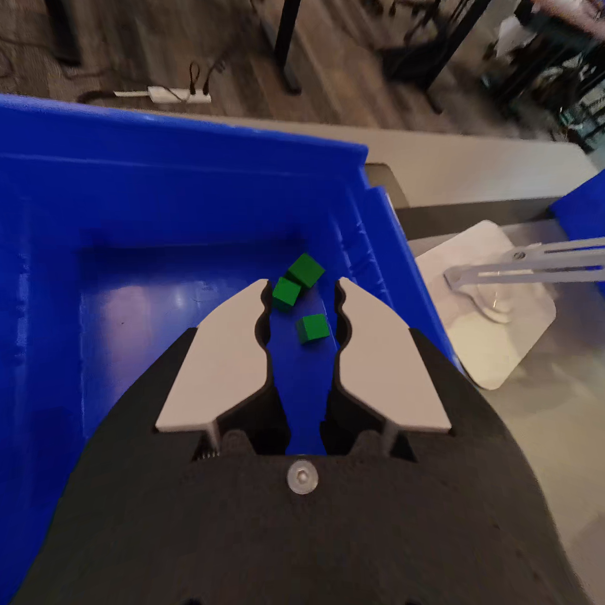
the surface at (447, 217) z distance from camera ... 36 cm
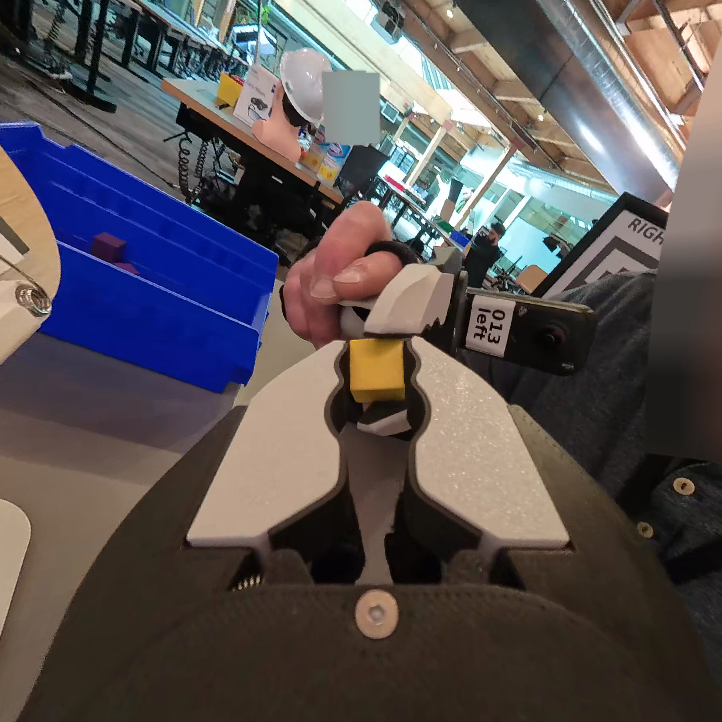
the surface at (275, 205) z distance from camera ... 187 cm
